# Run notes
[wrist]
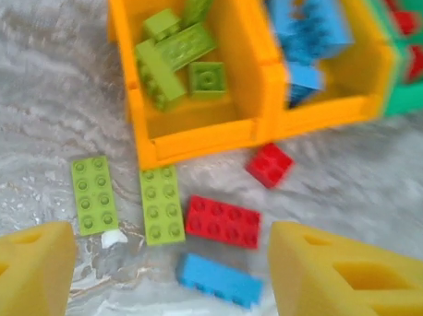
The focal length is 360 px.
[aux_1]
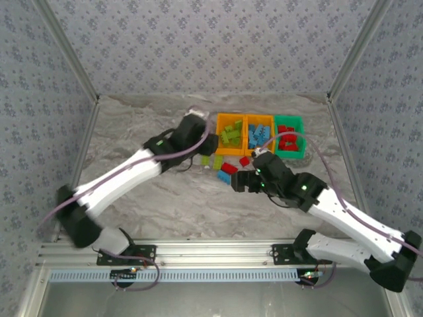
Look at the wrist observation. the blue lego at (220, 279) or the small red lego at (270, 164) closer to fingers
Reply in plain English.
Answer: Out of the blue lego at (220, 279) and the small red lego at (270, 164), the TCP is closer to the blue lego.
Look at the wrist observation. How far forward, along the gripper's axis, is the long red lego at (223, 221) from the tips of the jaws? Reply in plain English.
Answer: The fingertips would come level with the long red lego at (223, 221) after a forward move of 16.6 cm.
